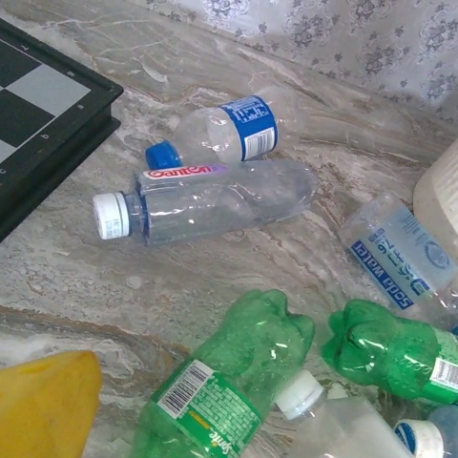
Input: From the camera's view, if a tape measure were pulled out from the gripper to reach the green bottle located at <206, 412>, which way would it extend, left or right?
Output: left
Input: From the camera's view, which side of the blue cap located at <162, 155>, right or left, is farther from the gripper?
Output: left
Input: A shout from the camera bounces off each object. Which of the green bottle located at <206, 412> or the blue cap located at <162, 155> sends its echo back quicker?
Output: the green bottle
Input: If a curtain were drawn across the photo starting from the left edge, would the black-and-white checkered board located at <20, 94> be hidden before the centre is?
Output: yes
